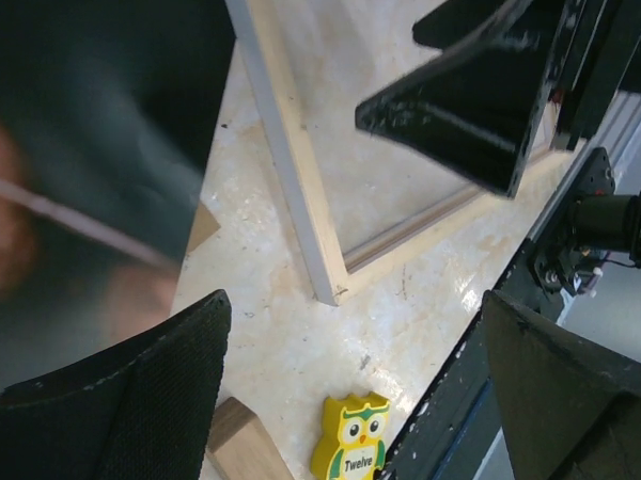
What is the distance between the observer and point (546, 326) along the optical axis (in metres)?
0.107

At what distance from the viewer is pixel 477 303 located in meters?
0.416

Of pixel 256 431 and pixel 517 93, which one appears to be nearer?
pixel 517 93

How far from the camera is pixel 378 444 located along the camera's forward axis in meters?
0.331

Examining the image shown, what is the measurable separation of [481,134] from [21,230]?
19.9 cm

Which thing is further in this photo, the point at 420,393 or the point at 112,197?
the point at 420,393

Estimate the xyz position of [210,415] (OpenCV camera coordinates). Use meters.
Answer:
(-0.030, 0.049, 0.130)

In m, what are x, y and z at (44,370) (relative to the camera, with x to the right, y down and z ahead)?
(-0.124, 0.059, 0.216)

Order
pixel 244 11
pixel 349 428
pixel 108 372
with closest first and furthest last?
pixel 108 372, pixel 244 11, pixel 349 428

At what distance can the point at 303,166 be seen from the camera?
0.268 m

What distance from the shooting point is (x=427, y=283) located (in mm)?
372

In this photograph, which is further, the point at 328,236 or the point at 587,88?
the point at 328,236

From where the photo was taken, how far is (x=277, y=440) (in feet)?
0.981

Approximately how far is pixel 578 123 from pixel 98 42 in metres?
0.211

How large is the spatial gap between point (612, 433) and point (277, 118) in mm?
226

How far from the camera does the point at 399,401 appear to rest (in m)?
0.366

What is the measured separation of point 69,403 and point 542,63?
167 millimetres

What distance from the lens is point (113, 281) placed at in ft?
0.751

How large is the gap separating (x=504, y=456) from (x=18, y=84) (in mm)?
503

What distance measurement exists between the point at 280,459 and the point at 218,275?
0.365ft

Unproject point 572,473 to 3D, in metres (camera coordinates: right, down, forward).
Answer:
(0.049, 0.045, 0.085)

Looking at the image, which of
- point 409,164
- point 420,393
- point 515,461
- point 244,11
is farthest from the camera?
point 420,393

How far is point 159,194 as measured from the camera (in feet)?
0.780
